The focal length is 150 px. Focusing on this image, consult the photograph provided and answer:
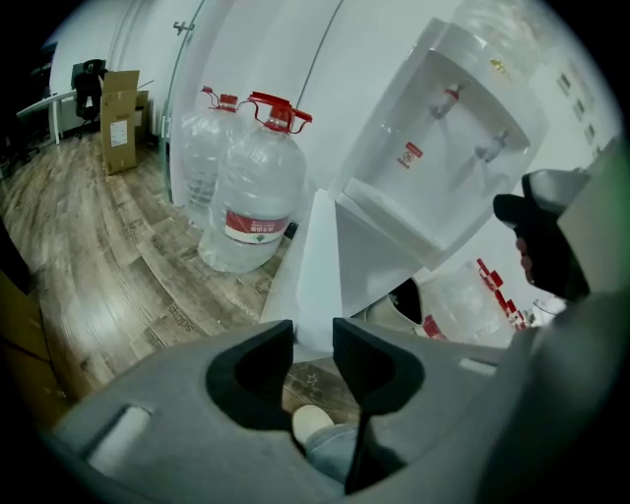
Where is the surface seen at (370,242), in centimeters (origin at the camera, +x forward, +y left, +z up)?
(33.6, -13.4, 1.7)

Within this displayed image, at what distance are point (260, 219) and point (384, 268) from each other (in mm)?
356

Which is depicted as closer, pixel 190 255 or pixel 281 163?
pixel 281 163

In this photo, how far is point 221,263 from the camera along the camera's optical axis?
0.479m

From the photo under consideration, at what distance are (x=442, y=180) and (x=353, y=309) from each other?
450 mm

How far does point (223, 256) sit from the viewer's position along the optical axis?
467mm

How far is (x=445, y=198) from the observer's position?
0.741 feet

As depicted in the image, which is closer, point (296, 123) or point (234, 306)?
point (296, 123)

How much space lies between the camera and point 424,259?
0.274 metres

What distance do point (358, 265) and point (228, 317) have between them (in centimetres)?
42.1

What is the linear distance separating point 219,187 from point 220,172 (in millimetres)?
44

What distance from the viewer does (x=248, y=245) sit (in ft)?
1.464

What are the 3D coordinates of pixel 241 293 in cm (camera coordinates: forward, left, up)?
(47.3, 25.0, -15.2)

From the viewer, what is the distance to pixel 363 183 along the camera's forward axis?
0.269 meters

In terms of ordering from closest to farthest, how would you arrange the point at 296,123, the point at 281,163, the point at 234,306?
the point at 281,163
the point at 296,123
the point at 234,306

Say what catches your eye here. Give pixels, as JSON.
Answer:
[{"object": "white plastic water dispenser", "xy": [463, 117]}, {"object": "flat white cabinet door", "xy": [316, 259]}]

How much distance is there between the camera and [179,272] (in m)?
0.409

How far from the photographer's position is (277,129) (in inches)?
11.54
